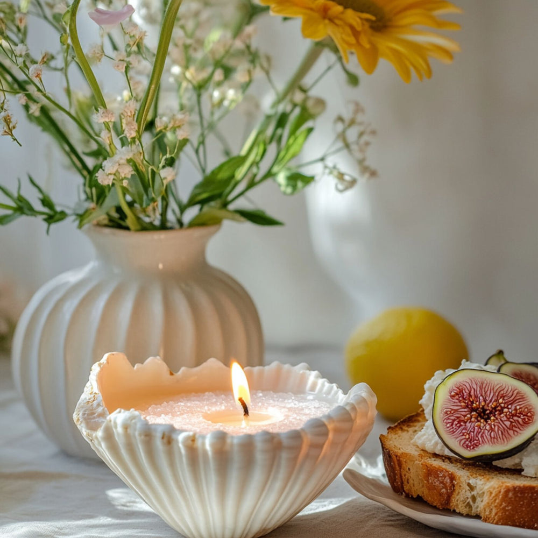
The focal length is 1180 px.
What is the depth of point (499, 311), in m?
0.871
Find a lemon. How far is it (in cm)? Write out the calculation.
Position in the image: (402, 356)
Edge pixels: (353, 382), (453, 325)
Apparent span = sqrt((453 - 353)^2 + (382 - 325)^2) = 115 px
True span: about 7.1 cm
Depth = focal length * true span / apparent span = 1180 * 7.1 / 115 = 72.9 cm
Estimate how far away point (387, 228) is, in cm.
89.0
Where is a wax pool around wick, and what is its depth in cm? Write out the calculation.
Position in the image: (234, 417)
Edge pixels: (140, 412), (334, 404)
Apparent span = sqrt((334 - 140)^2 + (412 - 404)^2) = 194 px
True span: about 9.1 cm
Depth = focal length * true span / apparent span = 1180 * 9.1 / 194 = 55.4 cm
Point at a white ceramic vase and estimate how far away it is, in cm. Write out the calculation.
Position in the image: (128, 320)
Edge pixels: (14, 372), (227, 275)
Apparent span = sqrt((227 - 14)^2 + (372 - 275)^2) = 234 px
True span: about 12.9 cm
Depth = focal length * true span / apparent span = 1180 * 12.9 / 234 = 65.1 cm
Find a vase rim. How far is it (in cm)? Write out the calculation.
Position in the image: (148, 232)
Edge pixels: (82, 230), (219, 229)
Apparent span = sqrt((219 - 82)^2 + (230 - 229)^2) = 137 px
True span: about 7.5 cm
Depth = focal length * true span / apparent span = 1180 * 7.5 / 137 = 64.6 cm
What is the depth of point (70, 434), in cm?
64.8
